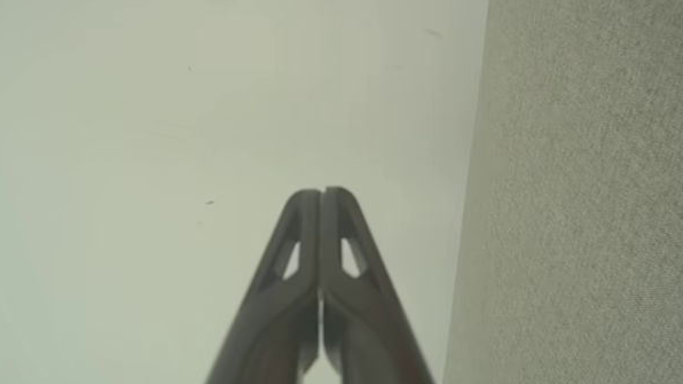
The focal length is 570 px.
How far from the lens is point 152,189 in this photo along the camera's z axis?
0.498 m

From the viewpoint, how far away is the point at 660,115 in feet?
0.651

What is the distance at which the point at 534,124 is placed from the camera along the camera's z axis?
0.314m

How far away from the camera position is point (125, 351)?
0.558 meters

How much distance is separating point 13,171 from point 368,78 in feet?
1.032

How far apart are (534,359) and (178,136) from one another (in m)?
0.332

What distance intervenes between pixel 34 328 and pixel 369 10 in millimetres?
430

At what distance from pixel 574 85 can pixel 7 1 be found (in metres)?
0.411

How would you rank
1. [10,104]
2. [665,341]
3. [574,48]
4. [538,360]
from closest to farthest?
[665,341], [574,48], [538,360], [10,104]

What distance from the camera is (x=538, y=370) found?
12.52 inches

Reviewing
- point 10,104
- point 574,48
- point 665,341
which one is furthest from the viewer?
point 10,104

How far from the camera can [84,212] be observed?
49.4 centimetres

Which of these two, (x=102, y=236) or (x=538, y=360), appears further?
(x=102, y=236)

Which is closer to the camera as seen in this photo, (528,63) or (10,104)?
(528,63)

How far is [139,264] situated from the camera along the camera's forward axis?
52.6cm

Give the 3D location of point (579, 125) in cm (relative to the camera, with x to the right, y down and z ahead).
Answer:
(10.9, -3.1, 25.8)

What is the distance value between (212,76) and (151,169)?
0.325 ft

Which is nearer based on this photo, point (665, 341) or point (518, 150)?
point (665, 341)

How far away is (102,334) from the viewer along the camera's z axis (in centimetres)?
54.6

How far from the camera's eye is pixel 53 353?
547 millimetres

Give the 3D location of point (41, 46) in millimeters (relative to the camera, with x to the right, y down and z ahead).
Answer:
(-236, -115, 438)

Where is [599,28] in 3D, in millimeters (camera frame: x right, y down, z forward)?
(111, -71, 239)

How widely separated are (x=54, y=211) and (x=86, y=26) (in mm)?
164
